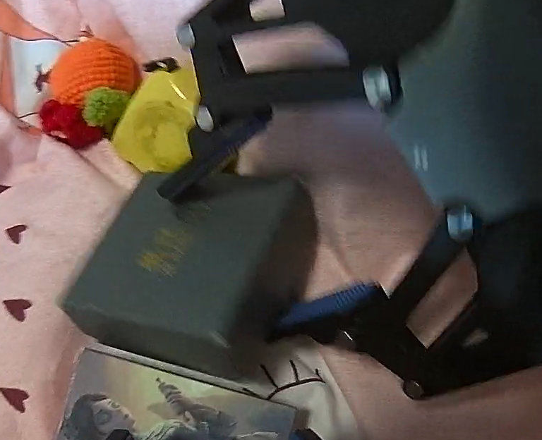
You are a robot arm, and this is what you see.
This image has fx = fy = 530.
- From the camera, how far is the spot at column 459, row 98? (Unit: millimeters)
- 116 millimeters.
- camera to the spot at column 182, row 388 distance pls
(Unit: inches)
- 7.0 inches, roughly.
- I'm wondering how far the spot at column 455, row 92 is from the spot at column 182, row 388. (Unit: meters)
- Best guess: 0.133 meters.
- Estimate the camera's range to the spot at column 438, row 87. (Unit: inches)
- It's about 4.6 inches away.
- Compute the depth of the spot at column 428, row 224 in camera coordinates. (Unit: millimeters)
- 199 millimeters from the camera.
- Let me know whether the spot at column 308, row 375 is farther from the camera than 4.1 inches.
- yes
